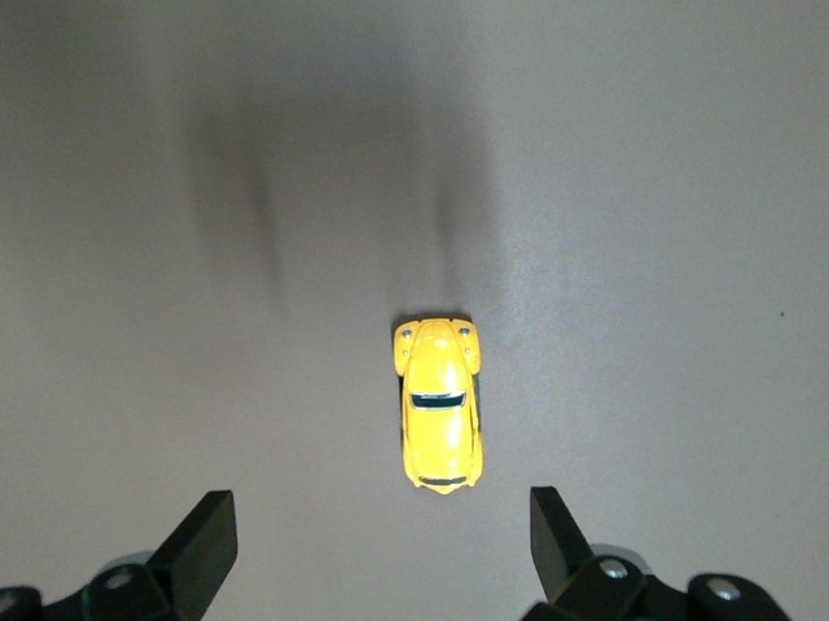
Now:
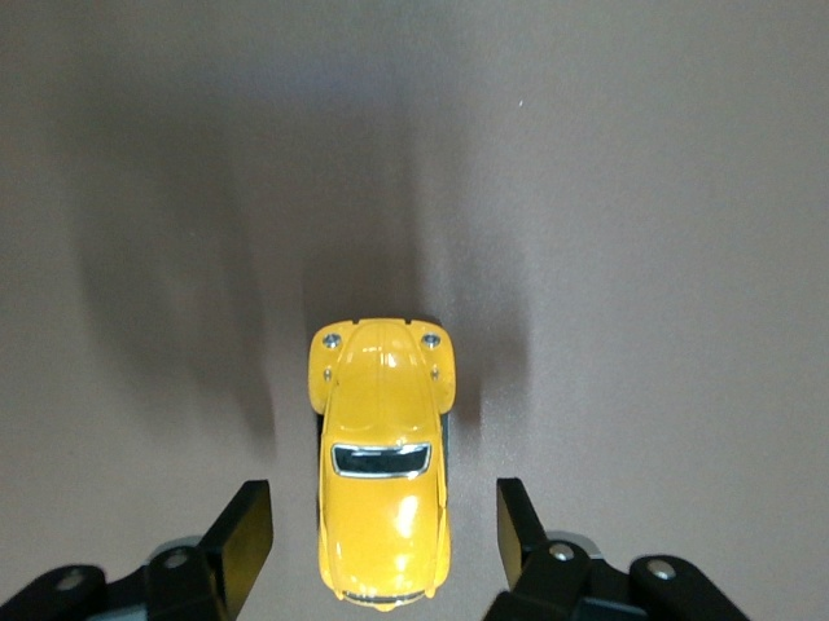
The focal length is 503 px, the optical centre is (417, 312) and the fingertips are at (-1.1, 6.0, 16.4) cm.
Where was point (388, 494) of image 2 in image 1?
[442, 419]
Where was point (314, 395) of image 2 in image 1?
[397, 365]
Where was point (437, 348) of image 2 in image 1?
[468, 336]
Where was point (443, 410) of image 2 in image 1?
[474, 372]
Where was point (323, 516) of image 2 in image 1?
[406, 434]
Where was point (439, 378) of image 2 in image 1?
[470, 353]
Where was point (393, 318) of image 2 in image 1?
[442, 318]
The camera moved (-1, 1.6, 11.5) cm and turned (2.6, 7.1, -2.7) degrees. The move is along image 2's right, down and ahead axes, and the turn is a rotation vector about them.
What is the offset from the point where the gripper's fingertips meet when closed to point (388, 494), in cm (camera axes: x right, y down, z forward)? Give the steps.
Same point in image 1: (442, 419)
Lens distortion: small
Corrected for the turn = (442, 419) rotated by (-2.6, -7.1, 2.7) degrees = (374, 443)
Parallax in y = 443 − 494 = -51 px
Pixels from centre = 443 − 312 = 131 px
Depth = (focal length × move down − pixels from centre × move ahead) / parallax = (503 × 1.6 − 131 × 11.5) / (-51) = (804.8 − 1506.5) / (-51) = -701.7 / (-51) = 13.8 cm
Right of the camera = (x − centre x) × depth / focal length = (388 − 417) × 13.8 / 503 = -0.8 cm
Down from the camera = (y − centre y) × depth / focal length = (494 − 312) × 13.8 / 503 = 5.0 cm
From the fingertips = (right, down, depth) − fingertips = (-0.8, 5.0, 13.8) − (-1.1, 6.0, 16.4) = (0.3, -1.0, -2.6) cm
Is that point where the fingertips would close? maybe
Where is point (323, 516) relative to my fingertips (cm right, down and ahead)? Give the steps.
Same point in image 1: (406, 434)
Lens distortion: small
Corrected for the turn = (406, 434) rotated by (-2.6, -7.1, 2.7) degrees = (336, 458)
Parallax in y = 458 − 516 = -58 px
Pixels from centre = 458 − 312 = 146 px
Depth = (focal length × move down − pixels from centre × move ahead) / parallax = (503 × 1.6 − 146 × 11.5) / (-58) = (804.8 − 1679) / (-58) = -874.2 / (-58) = 15.1 cm
Right of the camera = (x − centre x) × depth / focal length = (323 − 417) × 15.1 / 503 = -2.8 cm
Down from the camera = (y − centre y) × depth / focal length = (516 − 312) × 15.1 / 503 = 6.1 cm
From the fingertips = (right, down, depth) − fingertips = (-2.8, 6.1, 15.1) − (-1.1, 6.0, 16.4) = (-1.7, 0.1, -1.3) cm
Is that point where the fingertips would close? yes
